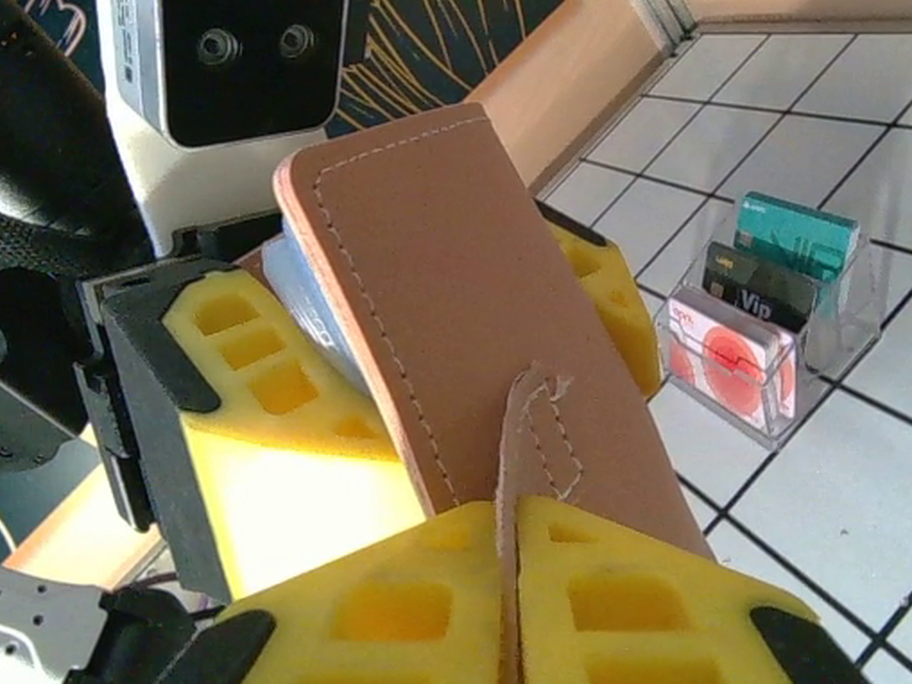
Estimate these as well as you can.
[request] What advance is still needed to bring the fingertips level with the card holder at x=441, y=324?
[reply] 0.6 inches.
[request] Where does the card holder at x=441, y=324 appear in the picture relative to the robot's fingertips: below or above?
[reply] Above.
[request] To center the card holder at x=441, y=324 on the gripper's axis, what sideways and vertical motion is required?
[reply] 0.4 inches left / 0.9 inches up.
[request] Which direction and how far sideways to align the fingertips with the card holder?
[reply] 0.4 inches left.
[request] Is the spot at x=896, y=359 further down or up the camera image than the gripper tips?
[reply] Up.
